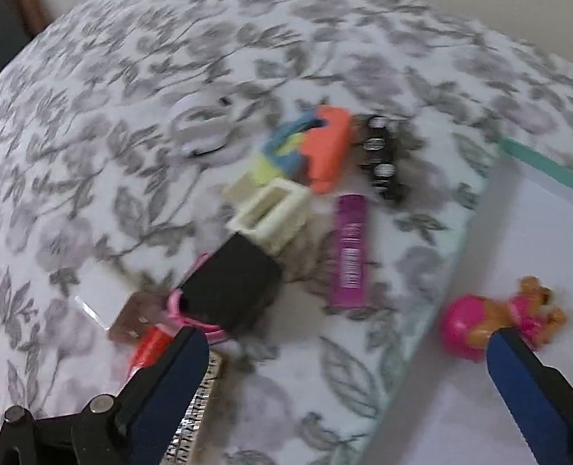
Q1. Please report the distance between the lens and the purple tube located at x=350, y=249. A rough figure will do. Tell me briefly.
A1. Estimated at 226 mm.

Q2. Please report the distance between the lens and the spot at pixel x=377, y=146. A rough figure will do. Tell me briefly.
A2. Estimated at 236 mm.

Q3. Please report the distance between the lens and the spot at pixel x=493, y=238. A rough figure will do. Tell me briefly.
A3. Estimated at 220 mm.

